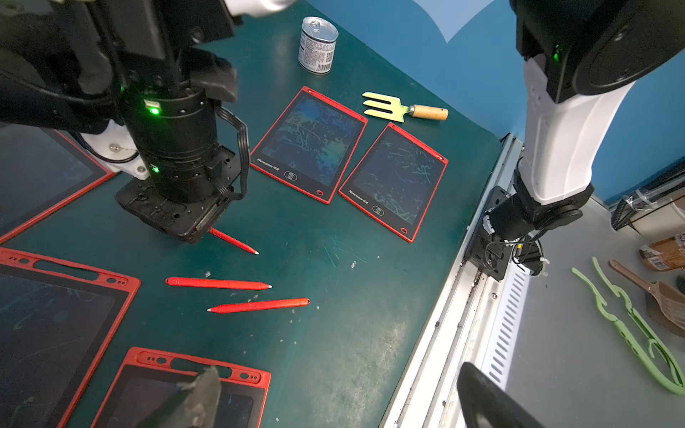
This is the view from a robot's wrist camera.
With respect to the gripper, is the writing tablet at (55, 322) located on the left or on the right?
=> left
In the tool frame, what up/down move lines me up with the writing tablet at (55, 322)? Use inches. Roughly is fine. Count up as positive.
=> -3
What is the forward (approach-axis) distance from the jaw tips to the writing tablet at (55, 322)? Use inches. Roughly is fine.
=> 4
